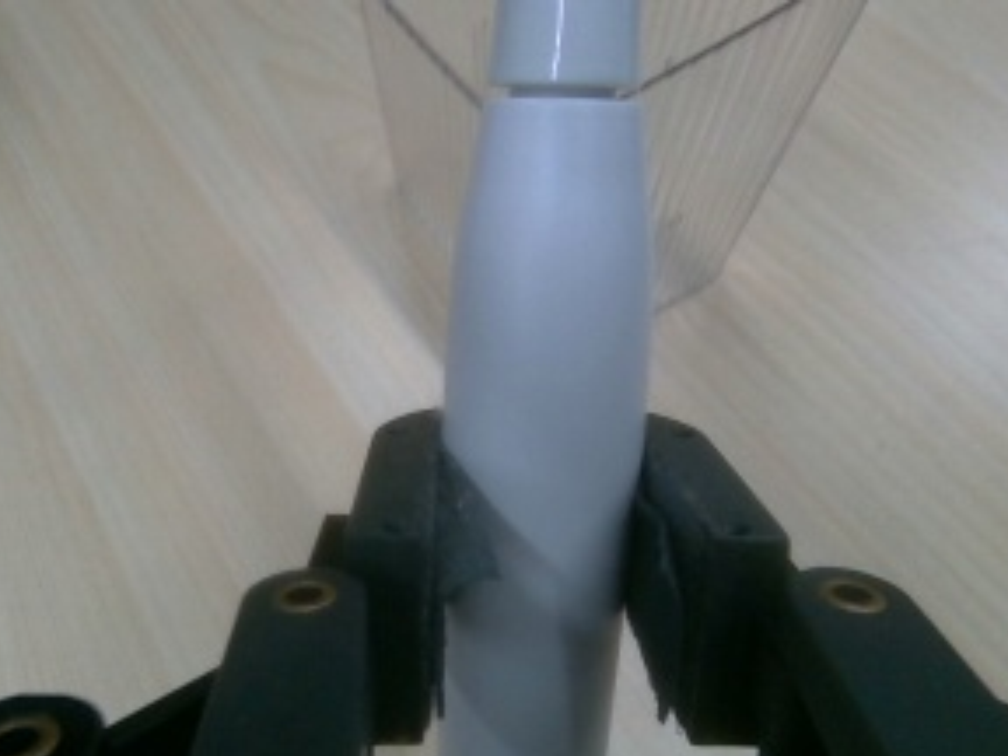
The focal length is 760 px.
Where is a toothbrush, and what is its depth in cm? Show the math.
Location: (551, 400)
Endpoints: (446, 414), (642, 426)
Apparent span = √((642 - 446)² + (426 - 414)²) = 196 px
Actual span ≈ 2.3 cm
Distance = focal length · actual span / apparent span = 760 · 2.3 / 196 = 8.9 cm
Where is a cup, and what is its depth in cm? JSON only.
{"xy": [715, 159], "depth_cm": 19.0}
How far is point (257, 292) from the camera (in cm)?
26.3
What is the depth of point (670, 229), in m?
0.209
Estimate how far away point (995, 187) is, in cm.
28.2
